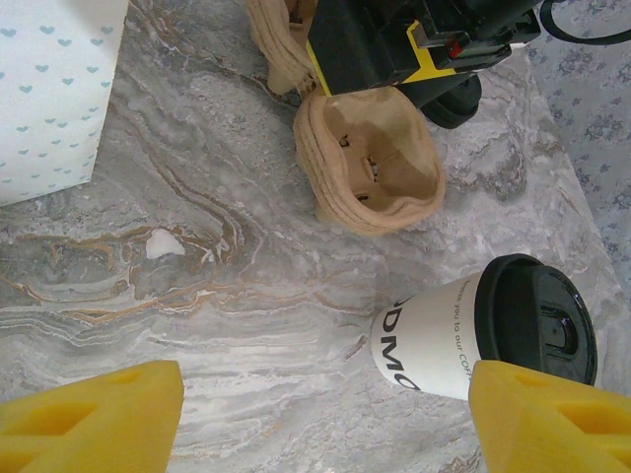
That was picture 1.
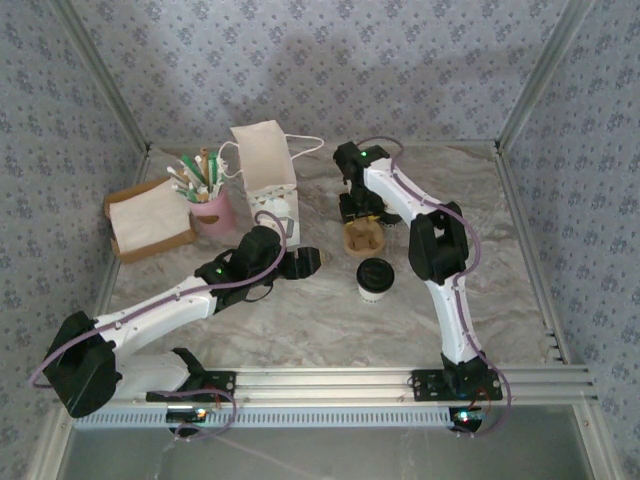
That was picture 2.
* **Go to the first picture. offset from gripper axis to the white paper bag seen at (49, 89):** left: 9.3cm; up: 6.1cm
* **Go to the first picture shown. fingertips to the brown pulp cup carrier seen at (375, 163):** 23.2cm
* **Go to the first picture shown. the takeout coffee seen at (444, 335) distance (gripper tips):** 14.5cm
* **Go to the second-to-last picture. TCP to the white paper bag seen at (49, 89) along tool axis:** 6.7cm
